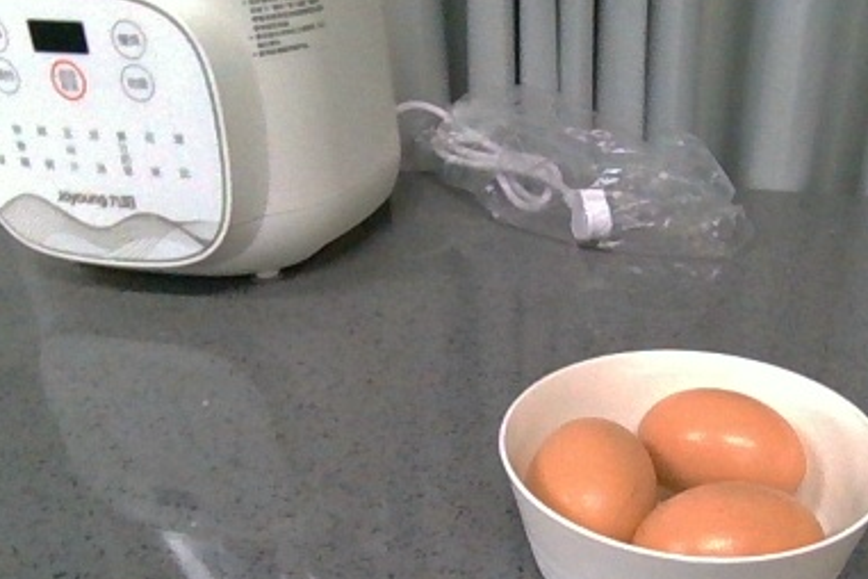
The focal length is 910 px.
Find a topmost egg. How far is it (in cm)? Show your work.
Position in the image: (707, 434)
Endpoints: (641, 437), (800, 440)
Size in pixels = sqrt((800 - 641)**2 + (440 - 437)**2) = 159 px
Actual size ~ 5.1 cm
Depth = focal length * actual size / size in pixels = 910 * 5.1 / 159 = 29.2 cm
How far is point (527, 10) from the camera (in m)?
0.61
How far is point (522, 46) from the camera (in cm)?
62.9
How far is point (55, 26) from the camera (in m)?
0.40
